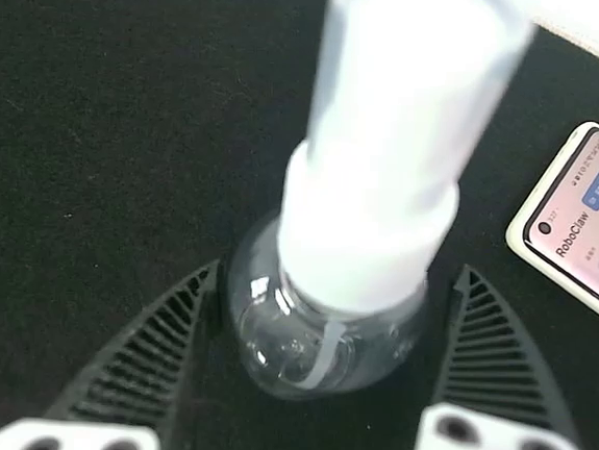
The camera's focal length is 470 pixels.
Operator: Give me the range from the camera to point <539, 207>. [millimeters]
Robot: The depth is 200 mm.
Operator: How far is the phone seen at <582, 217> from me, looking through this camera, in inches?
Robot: Around 7.9 in.
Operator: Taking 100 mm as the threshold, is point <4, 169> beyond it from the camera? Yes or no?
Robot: Yes
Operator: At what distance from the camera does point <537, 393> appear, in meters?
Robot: Roughly 0.089 m from the viewpoint.
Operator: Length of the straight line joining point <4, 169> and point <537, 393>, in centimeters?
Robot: Estimated: 20.1 cm.
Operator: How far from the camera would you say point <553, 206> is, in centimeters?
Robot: It's 20.1 cm away.
